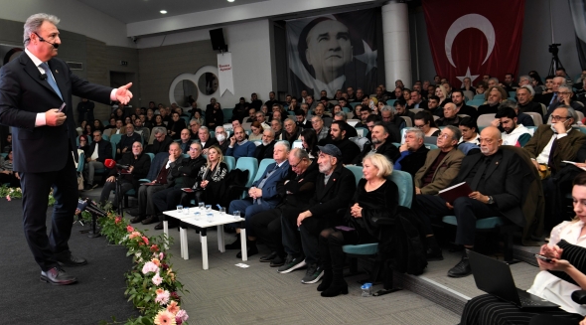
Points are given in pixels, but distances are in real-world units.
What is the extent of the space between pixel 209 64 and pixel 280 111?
20.7ft

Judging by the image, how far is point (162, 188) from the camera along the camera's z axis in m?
6.55

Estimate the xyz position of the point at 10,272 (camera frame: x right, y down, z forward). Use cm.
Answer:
(-163, 64, 305)

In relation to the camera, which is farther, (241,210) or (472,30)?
(472,30)

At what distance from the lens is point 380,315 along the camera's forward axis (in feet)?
10.9

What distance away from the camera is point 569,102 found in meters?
5.77

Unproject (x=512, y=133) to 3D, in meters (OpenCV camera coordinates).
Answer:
(2.05, -0.27, 5.03)

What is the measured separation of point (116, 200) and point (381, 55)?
906 cm

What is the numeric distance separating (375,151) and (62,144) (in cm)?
324

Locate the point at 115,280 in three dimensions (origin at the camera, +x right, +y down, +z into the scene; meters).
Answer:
(-0.99, 0.66, 2.97)

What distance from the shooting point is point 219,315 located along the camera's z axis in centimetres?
343

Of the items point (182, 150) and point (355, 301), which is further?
point (182, 150)

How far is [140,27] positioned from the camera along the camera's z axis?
50.9ft

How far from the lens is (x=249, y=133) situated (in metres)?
8.97

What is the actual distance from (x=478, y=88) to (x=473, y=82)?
9.74ft

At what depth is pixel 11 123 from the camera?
2544 mm

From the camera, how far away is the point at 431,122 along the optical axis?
5801 mm

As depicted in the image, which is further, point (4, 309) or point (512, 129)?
point (512, 129)

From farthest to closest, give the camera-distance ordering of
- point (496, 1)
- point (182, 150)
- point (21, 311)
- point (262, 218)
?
point (496, 1) → point (182, 150) → point (262, 218) → point (21, 311)

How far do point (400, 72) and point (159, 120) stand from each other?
234 inches

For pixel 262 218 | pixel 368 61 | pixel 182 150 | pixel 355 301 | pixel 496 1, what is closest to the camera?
pixel 355 301

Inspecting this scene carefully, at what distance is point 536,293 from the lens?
7.68ft

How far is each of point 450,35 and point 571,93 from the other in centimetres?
730
